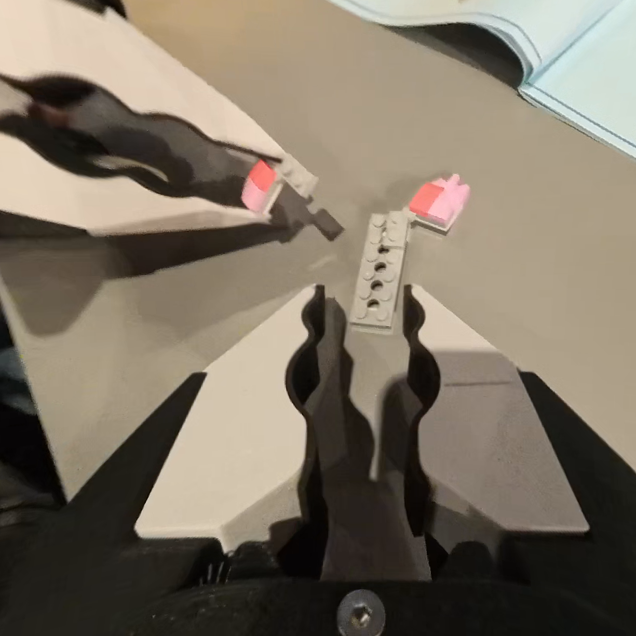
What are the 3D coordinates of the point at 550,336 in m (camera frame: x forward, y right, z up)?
(0.140, 0.084, -0.006)

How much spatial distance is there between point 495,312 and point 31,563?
142mm

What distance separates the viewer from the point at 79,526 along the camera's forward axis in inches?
2.69

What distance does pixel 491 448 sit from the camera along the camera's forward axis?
72 mm

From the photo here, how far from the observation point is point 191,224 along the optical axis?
165 millimetres

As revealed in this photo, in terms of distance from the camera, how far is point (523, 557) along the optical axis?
5.6 centimetres

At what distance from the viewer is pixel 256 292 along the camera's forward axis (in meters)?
0.18

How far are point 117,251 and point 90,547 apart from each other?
172mm

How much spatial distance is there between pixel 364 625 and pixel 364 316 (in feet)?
0.37

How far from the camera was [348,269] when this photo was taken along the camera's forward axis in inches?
6.82

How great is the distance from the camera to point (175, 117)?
143 millimetres

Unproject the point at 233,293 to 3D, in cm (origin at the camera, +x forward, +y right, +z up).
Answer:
(18.5, -3.4, 1.1)

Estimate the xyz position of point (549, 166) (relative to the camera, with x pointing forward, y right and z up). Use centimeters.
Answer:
(16.4, 9.7, 6.3)

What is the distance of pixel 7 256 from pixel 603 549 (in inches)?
10.58

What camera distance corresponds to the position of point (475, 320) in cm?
15.0

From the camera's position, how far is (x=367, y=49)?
218 millimetres

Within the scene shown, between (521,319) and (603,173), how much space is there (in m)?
0.07
